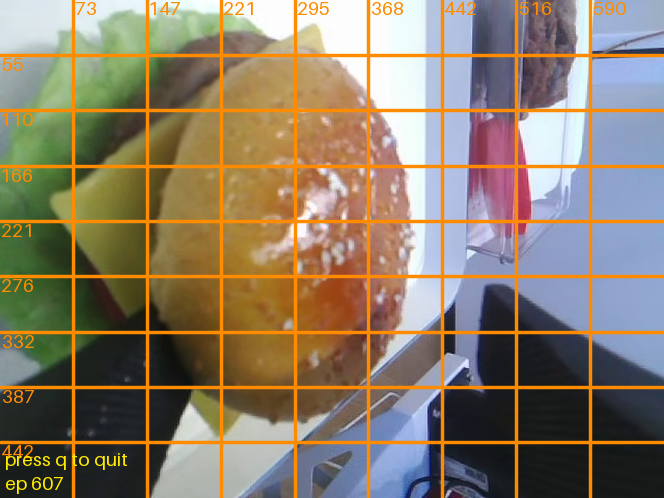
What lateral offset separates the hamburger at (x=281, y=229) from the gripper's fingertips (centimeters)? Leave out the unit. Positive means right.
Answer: -1.1
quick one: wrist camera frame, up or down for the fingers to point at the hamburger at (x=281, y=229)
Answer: up
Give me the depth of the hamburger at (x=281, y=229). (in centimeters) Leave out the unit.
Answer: 9.4
